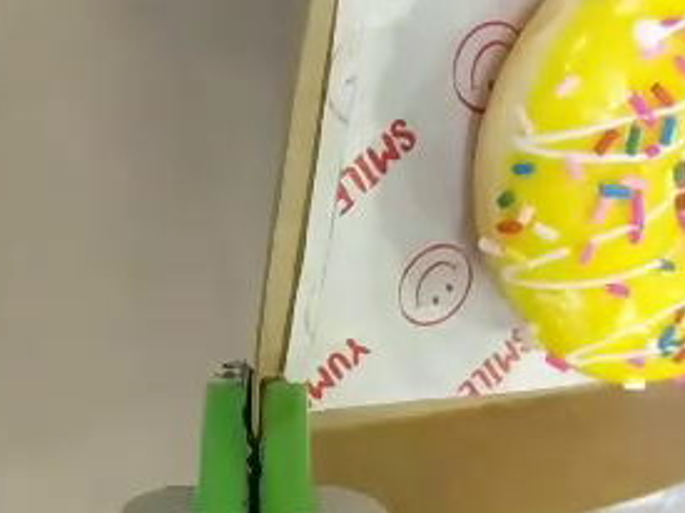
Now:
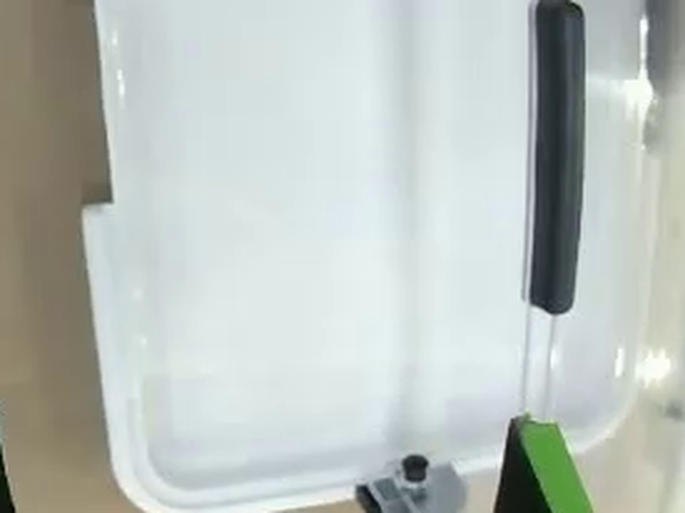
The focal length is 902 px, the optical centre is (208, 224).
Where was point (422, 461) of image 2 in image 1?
hidden
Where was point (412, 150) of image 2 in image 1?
hidden
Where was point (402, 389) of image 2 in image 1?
hidden
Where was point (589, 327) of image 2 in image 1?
out of view
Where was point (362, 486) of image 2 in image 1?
out of view
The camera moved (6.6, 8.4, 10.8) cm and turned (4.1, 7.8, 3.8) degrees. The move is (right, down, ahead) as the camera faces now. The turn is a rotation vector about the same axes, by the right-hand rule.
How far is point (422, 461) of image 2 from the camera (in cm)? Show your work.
In image 1: hidden, so can't triangulate
Depth ≈ 45.6 cm
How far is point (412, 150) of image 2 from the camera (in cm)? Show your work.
In image 1: hidden, so can't triangulate
Depth ≈ 44.3 cm
